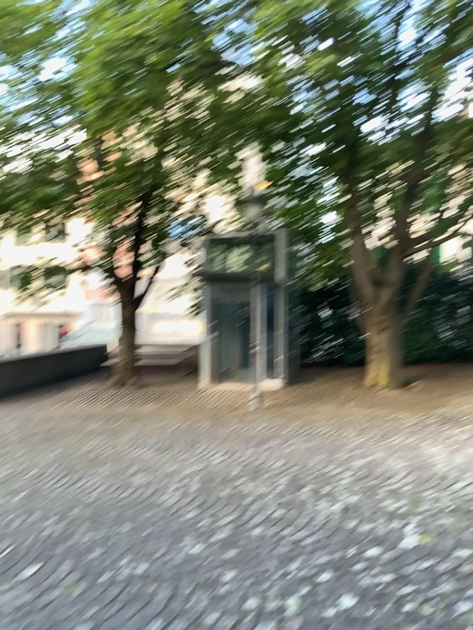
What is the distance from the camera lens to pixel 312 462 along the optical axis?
15.0 feet

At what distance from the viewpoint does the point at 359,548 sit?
3.08 metres

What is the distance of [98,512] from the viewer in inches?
154

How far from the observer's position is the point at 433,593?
2.49m

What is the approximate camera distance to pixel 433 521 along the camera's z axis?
131 inches

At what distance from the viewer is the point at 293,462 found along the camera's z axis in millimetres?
4625

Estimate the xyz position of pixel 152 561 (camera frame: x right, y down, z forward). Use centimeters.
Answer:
(-49, 149, 308)

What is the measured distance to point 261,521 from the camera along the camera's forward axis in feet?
11.7

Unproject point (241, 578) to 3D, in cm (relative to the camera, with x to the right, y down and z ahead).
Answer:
(3, 144, 278)

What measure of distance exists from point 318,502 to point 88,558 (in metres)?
1.63

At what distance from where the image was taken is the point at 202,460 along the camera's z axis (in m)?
4.86

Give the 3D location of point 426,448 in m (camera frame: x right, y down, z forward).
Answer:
(1.70, 1.25, 4.65)

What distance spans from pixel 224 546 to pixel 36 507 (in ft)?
5.68

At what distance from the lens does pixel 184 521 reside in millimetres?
3654
